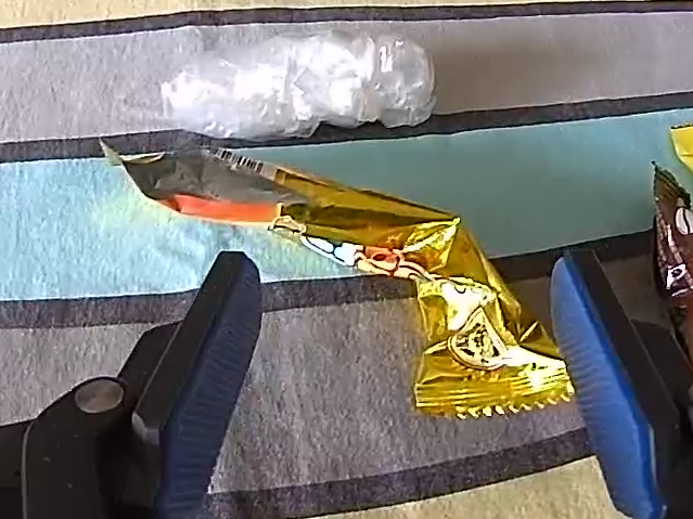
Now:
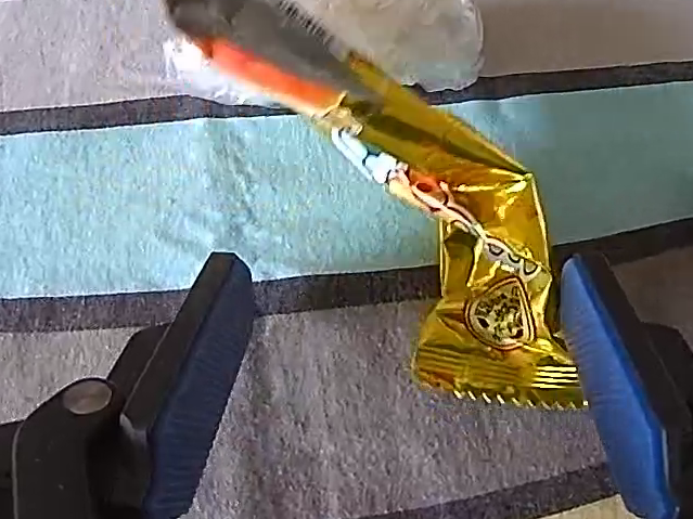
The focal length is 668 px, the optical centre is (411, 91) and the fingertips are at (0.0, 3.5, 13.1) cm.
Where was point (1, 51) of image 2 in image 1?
[16, 88]
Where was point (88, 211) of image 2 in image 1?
[97, 227]
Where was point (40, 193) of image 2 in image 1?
[55, 211]
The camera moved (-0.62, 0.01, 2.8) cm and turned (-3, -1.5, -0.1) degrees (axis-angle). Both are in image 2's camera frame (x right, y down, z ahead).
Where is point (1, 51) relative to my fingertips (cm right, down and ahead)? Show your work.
Match in image 1: (16, 88)
Lens distortion: significant, but it mostly cancels in the depth
Without the rotation = (16, 88) rotated by (3, 1.5, 0.1) degrees = (39, 53)
Parallax in x = 39 − 1 = 38 px
Pixels from centre = 39 − 411 = -372 px
Depth = (focal length × move right − pixels from centre × move ahead) / parallax = (668 × (-0.62) − (-372) × 2.8) / 38 = (-414.16 − (-1041.6)) / 38 = 627.44 / 38 = 16.5 cm
Right of the camera ≈ -11.7 cm
Down from the camera ≈ -1.2 cm
From the fingertips = (right, down, depth) − fingertips = (-11.7, -1.2, 16.5) − (0.0, 3.5, 13.1) = (-11.7, -4.7, 3.4) cm
Between the fingers? no
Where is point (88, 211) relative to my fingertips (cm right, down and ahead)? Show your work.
Match in image 1: (97, 227)
Lens distortion: too large to triangulate
Depth by eye ≈ 13.8 cm
Right of the camera ≈ -7.4 cm
Down from the camera ≈ 2.7 cm
From the fingertips = (right, down, depth) − fingertips = (-7.4, 2.7, 13.8) − (0.0, 3.5, 13.1) = (-7.4, -0.8, 0.7) cm
Between the fingers? no
